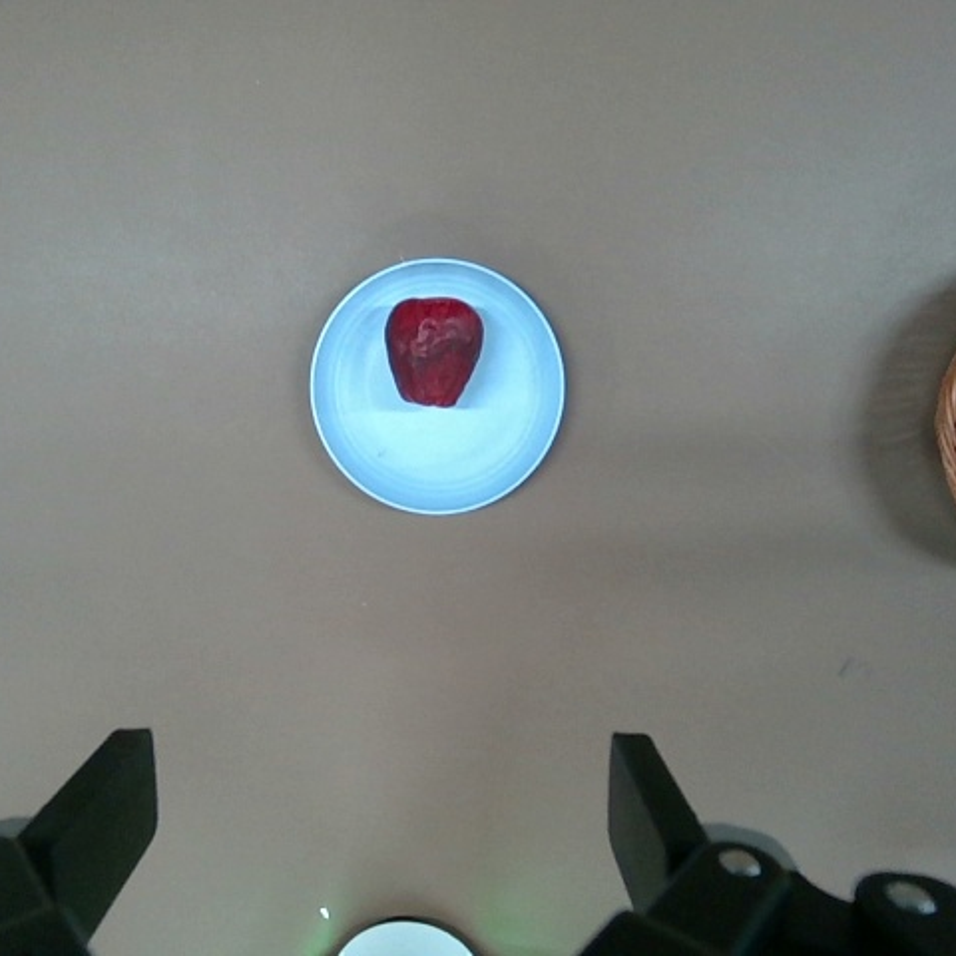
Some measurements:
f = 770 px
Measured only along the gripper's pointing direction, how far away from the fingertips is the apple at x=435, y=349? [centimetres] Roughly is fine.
40 centimetres.
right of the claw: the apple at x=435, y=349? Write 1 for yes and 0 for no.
1
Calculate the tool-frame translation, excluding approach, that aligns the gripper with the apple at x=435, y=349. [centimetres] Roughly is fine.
1 centimetre right, 13 centimetres up.
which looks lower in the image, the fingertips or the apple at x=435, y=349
The fingertips are lower in the image.
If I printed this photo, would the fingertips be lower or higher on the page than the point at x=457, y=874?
The fingertips are higher in the photo.
